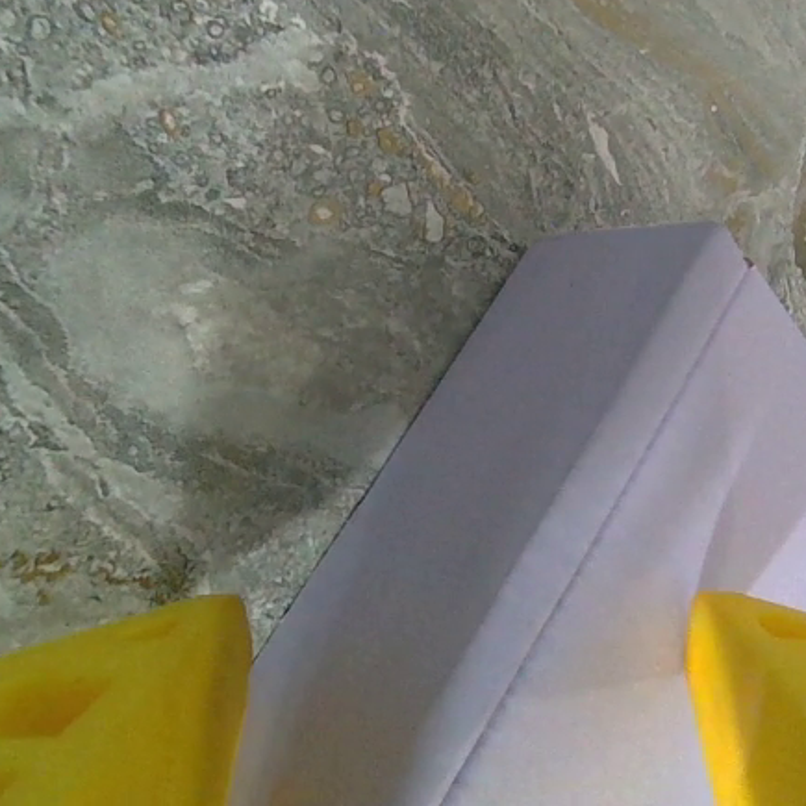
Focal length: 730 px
The photo places the paper box @ (595, 528) at a depth of 82 mm.
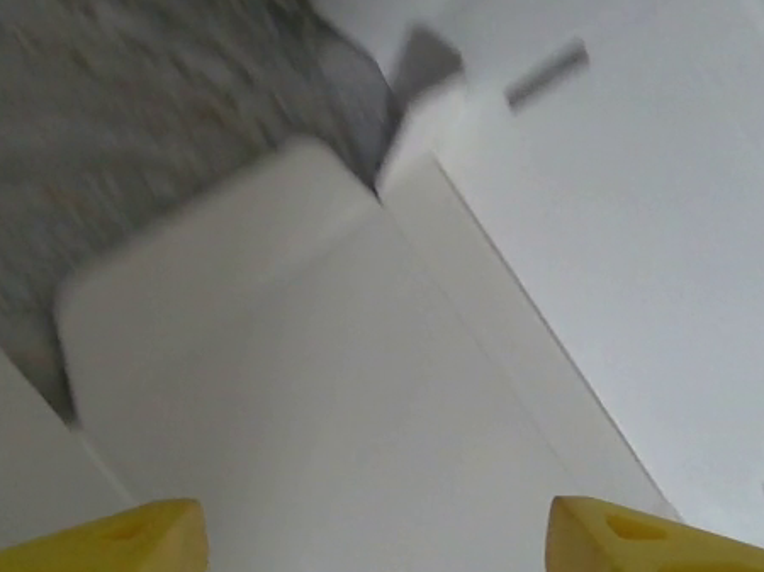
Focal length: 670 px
The photo places the white cardboard @ (374, 389) at a depth of 248 mm.
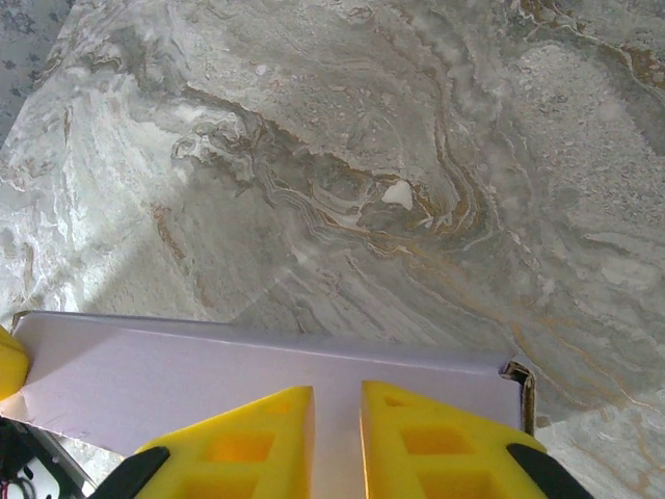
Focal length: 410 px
The photo places the box @ (260, 374) at a depth of 115 mm.
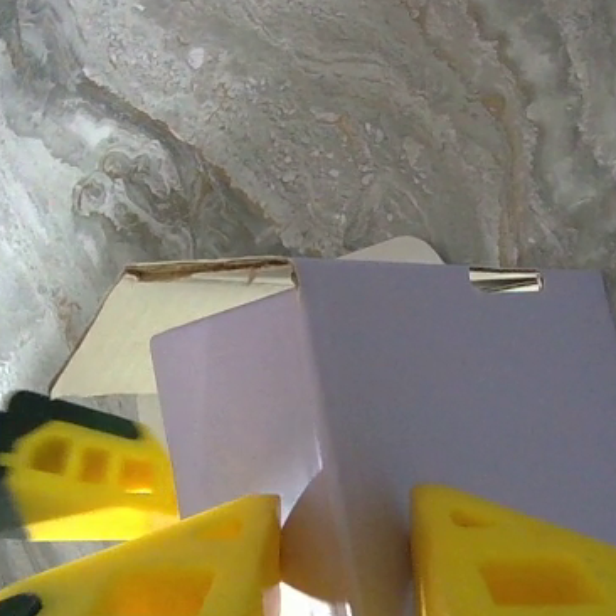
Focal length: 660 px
The photo places the thin cardboard paper box @ (473, 374) at a depth of 123 mm.
